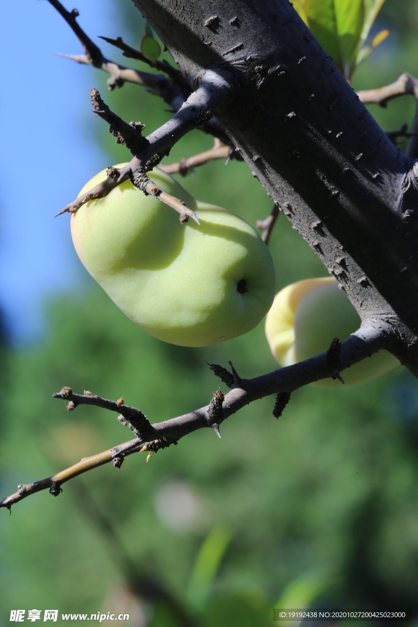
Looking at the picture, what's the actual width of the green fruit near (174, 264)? Approx. 4.6 cm.
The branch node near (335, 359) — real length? Approx. 1.4 cm.
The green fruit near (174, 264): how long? Approx. 7.1 cm.
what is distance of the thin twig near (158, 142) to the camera Approx. 22.6 cm.
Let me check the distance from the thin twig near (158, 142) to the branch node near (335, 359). Approx. 9.0 cm.
